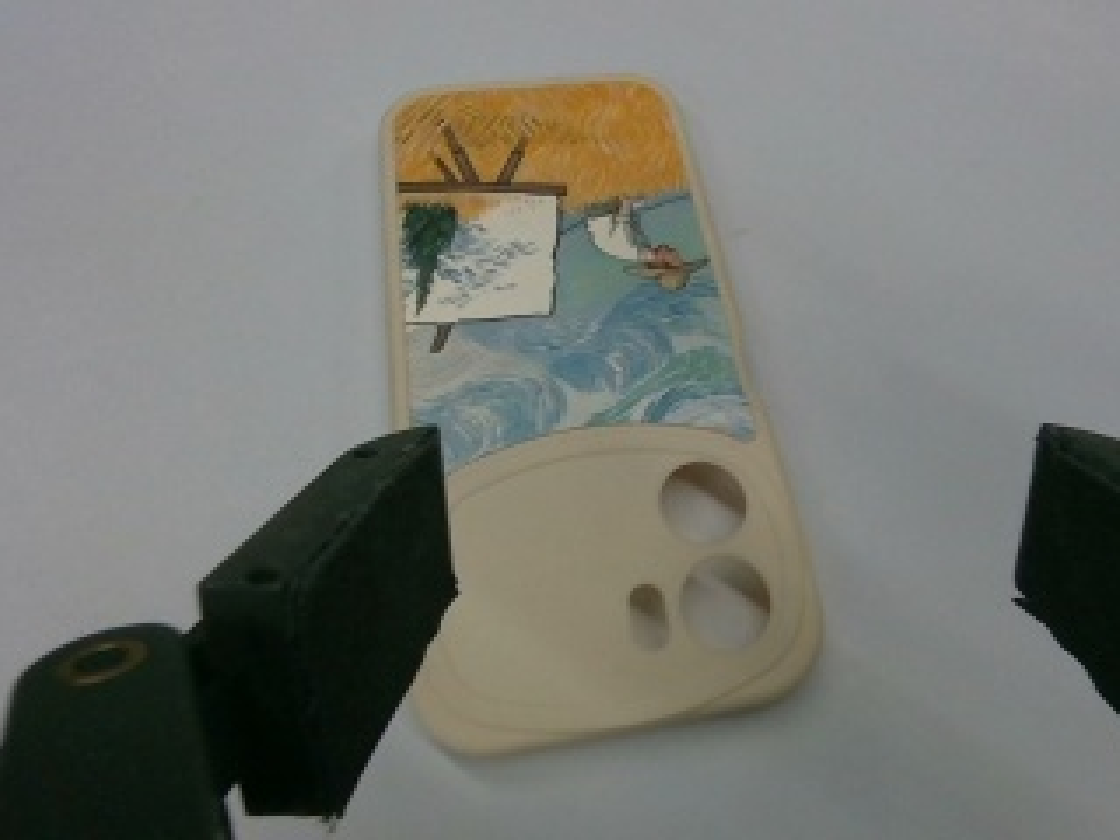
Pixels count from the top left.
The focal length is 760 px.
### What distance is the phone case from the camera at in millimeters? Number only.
166

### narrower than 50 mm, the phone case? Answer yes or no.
No

